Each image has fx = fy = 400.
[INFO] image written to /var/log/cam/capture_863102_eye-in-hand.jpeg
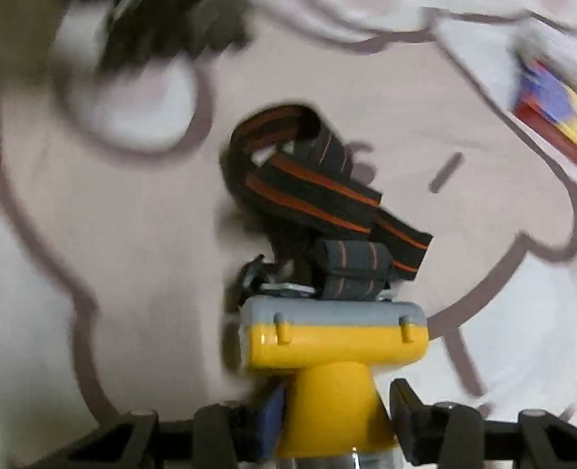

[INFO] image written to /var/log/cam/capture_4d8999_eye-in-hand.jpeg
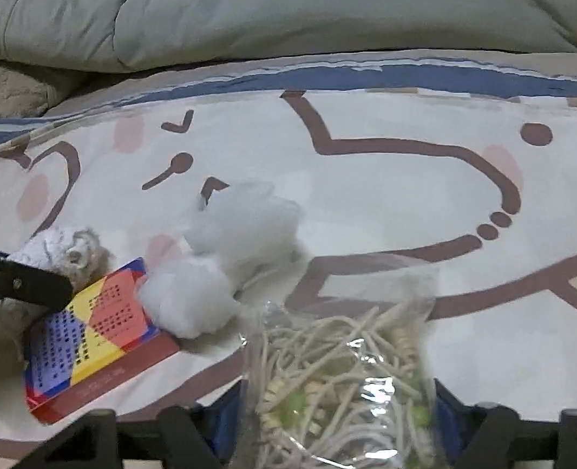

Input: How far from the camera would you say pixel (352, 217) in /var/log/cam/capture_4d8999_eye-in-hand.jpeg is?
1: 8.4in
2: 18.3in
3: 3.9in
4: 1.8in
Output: 1: 8.4in
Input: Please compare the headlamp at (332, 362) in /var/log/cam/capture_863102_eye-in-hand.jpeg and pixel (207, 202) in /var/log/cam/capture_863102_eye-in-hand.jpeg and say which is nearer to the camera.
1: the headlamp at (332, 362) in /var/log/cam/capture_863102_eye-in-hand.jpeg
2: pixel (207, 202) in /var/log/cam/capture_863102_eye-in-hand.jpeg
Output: 1: the headlamp at (332, 362) in /var/log/cam/capture_863102_eye-in-hand.jpeg
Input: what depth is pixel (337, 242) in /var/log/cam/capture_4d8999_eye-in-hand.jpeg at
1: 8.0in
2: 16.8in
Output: 1: 8.0in
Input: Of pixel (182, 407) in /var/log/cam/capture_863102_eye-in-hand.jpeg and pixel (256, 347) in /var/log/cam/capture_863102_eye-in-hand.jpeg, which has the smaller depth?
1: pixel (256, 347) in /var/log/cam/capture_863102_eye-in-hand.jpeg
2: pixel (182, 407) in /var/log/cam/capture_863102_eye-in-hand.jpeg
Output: 1: pixel (256, 347) in /var/log/cam/capture_863102_eye-in-hand.jpeg
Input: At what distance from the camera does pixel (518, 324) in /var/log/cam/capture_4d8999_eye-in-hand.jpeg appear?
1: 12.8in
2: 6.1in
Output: 2: 6.1in
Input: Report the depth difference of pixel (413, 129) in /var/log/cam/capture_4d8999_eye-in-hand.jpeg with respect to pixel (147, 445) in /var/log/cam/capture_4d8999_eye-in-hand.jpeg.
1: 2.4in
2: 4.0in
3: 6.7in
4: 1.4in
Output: 3: 6.7in
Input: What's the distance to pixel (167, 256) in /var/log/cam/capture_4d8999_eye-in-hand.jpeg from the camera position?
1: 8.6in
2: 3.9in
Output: 1: 8.6in
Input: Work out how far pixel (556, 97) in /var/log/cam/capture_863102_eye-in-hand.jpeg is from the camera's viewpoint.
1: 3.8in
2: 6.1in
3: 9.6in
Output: 3: 9.6in
